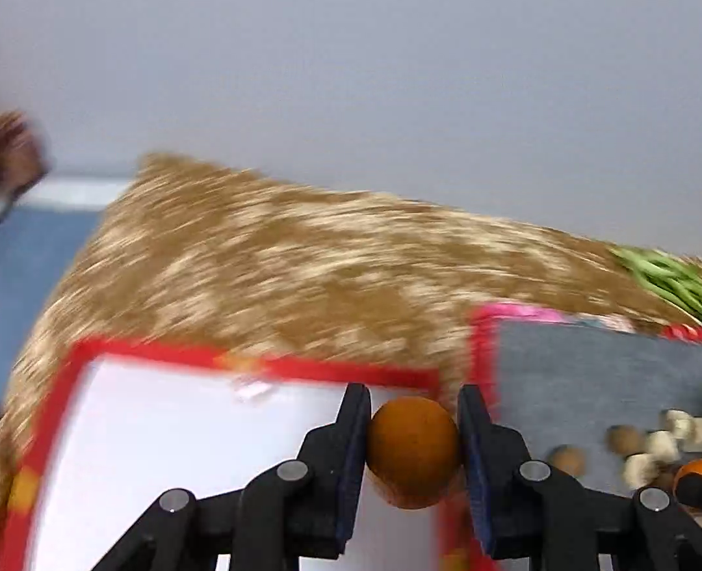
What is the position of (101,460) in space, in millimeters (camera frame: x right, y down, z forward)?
(-168, 110, 206)

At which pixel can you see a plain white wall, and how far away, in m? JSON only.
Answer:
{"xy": [418, 45], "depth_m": 0.289}

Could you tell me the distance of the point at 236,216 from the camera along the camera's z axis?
14.21 inches

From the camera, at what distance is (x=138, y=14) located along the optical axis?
0.297 m

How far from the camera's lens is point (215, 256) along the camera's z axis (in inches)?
12.94

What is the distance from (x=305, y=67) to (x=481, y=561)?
38.7 cm

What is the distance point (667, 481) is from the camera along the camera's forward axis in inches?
6.93

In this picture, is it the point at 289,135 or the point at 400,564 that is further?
the point at 289,135

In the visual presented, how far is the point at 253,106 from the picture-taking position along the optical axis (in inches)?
14.06

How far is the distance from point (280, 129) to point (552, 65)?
0.257 m

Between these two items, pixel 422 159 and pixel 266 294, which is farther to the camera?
pixel 422 159

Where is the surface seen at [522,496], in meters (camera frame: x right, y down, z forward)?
(0.034, 0.044, 0.069)

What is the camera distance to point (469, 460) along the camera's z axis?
9.2 centimetres

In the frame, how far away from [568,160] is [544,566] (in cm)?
36.6

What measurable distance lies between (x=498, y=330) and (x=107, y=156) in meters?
0.490

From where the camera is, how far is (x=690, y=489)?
14.1 centimetres

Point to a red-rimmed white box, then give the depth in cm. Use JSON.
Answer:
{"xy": [171, 436], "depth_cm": 22.3}

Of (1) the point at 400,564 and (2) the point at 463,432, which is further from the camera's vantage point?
(1) the point at 400,564

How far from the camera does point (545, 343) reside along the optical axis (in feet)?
0.868
